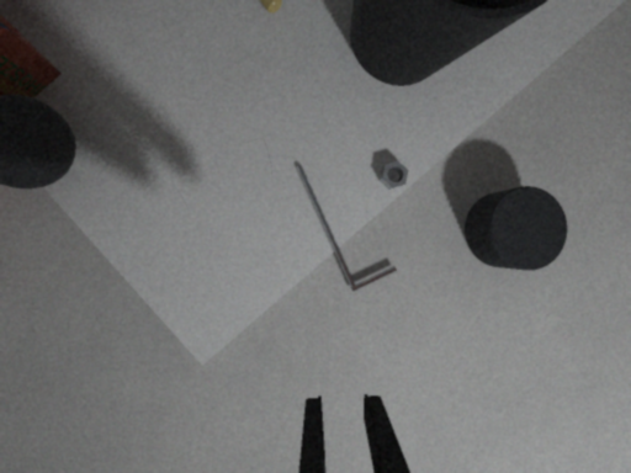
left or right of the jaws: the cylinder at (517, 228)
Format: JSON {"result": "right"}
how much to nudge the hand left or right for the nut at (398, 169)
In cm, please. Format: JSON Count right as positive. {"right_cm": 3.9}
Quick check: fingertips to the ball at (33, 143), along the approach axis, how far, in cm? Format: JSON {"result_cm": 6.4}
In the wrist camera image, what side-to-side and up-down translation aligns the tool tip with the ball at (33, 143), in cm? Format: JSON Count right and up as positive. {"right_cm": -12.0, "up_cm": 7.6}
How much more must the gripper move forward for its fingers to be level with the hex key at (334, 242), in cm? Format: JSON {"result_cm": 9.0}
Test item: indicate whether the point at (69, 17) is located left or right of the gripper. Format: JSON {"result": "left"}
How big is the gap between the gripper tips and the point at (48, 234), in cm? Format: JSON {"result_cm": 16.4}
Which direction along the image's vertical axis must the gripper shift to point at the nut at (398, 169)? Format: JSON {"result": "up"}
